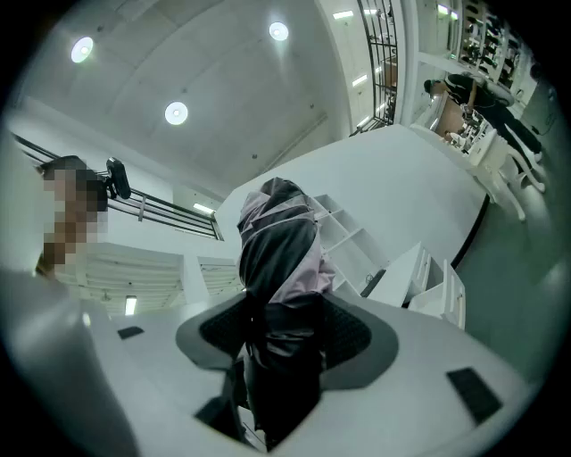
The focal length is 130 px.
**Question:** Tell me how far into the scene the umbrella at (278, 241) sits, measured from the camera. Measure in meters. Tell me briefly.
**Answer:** Close to 0.10 meters.

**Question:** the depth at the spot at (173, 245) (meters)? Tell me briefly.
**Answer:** The camera is 1.46 meters from the spot at (173, 245).

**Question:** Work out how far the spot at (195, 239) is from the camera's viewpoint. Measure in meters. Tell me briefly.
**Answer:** Looks like 1.82 meters.

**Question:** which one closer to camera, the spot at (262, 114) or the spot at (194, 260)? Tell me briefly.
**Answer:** The spot at (194, 260), it seems.

